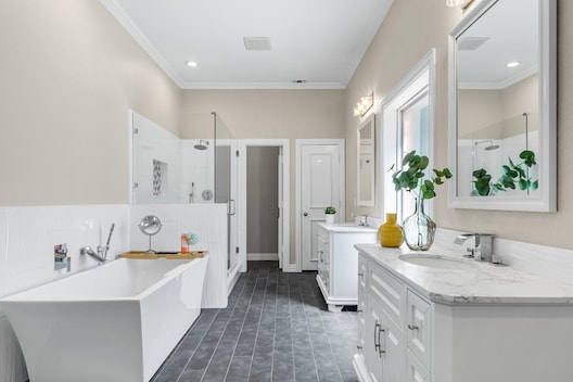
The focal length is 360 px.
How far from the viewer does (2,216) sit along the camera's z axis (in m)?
1.96

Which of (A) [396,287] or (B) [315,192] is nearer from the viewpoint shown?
(A) [396,287]

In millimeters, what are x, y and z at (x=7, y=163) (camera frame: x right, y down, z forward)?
(-1562, -154, 2005)

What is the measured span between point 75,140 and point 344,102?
3.73m

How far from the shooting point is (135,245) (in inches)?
142

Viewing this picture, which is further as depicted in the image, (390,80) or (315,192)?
(315,192)

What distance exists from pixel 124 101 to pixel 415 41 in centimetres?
263

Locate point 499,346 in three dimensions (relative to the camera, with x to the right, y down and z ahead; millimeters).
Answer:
(592, 433, 982)

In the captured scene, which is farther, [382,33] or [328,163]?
[328,163]

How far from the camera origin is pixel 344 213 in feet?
17.1

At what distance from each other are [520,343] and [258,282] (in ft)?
12.7

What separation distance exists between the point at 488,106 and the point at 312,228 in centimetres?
384

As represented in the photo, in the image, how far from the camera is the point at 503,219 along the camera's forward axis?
1518mm

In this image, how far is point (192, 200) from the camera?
401 centimetres

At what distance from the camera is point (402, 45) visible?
2818 millimetres

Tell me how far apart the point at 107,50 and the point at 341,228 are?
2.65 meters

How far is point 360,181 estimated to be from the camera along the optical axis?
4269 mm

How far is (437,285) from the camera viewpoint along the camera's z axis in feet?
3.55

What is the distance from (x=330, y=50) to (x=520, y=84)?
119 inches

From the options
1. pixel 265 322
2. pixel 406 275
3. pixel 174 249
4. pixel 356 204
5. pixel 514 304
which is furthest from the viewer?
pixel 356 204

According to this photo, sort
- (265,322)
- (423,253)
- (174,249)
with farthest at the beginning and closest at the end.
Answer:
(174,249) → (265,322) → (423,253)

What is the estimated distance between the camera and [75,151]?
265 centimetres

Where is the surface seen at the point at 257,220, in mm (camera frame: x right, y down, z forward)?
(-525, 549, 6532)
